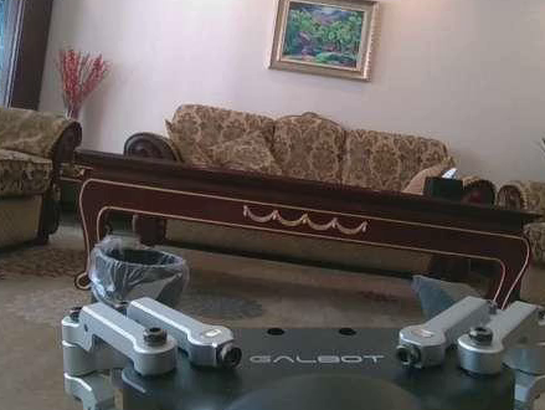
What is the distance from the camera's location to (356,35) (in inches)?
148.85

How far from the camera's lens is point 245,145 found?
3.385m

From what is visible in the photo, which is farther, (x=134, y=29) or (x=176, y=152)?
(x=134, y=29)

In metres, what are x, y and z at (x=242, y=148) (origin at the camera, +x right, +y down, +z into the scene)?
(-0.204, -0.394, 3.372)

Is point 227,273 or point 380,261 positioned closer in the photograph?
point 227,273

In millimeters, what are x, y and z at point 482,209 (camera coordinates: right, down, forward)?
(755, 15, 1745)

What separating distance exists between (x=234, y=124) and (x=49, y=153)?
1485 mm

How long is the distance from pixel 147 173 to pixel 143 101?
7.425 ft

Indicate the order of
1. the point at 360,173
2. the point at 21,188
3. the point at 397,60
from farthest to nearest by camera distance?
the point at 397,60, the point at 360,173, the point at 21,188

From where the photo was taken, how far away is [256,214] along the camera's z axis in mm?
1792

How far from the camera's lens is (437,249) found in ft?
5.847

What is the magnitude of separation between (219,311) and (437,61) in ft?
9.651

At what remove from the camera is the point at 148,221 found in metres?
2.492

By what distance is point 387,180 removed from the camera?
3.473 meters

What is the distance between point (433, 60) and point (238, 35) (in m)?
1.564

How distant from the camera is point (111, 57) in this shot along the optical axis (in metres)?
3.828

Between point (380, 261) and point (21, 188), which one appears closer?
point (21, 188)

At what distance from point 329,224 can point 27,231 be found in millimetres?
1449

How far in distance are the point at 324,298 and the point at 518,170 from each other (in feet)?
7.907

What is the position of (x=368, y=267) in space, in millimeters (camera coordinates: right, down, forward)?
(577, 375, 2960)

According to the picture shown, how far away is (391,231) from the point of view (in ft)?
5.871

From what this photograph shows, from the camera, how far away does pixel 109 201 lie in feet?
5.890

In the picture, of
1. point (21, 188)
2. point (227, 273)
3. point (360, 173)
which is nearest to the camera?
point (21, 188)
